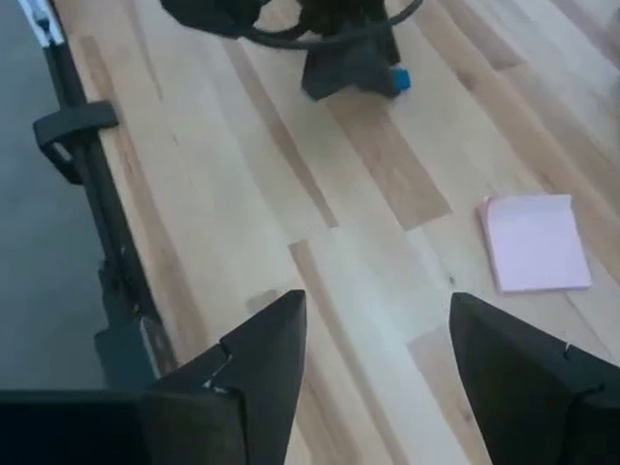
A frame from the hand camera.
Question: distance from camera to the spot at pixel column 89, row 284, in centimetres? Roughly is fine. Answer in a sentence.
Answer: The camera sees the spot at pixel column 89, row 284 at a depth of 113 cm.

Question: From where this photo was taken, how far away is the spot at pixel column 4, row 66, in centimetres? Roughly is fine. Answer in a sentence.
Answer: The distance between the lens and the spot at pixel column 4, row 66 is 145 cm.

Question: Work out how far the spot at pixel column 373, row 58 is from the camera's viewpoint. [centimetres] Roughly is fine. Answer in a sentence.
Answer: The spot at pixel column 373, row 58 has a depth from the camera of 29 cm.

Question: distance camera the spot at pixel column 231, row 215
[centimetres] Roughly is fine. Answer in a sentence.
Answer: The camera is separated from the spot at pixel column 231, row 215 by 32 cm.

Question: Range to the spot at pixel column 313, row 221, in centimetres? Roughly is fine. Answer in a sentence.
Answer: As far as I can tell, the spot at pixel column 313, row 221 is 32 cm from the camera.

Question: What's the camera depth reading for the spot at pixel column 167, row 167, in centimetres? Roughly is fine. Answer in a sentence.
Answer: The camera sees the spot at pixel column 167, row 167 at a depth of 34 cm.

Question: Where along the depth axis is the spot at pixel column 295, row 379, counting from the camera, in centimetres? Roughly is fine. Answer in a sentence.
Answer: The camera sees the spot at pixel column 295, row 379 at a depth of 9 cm.

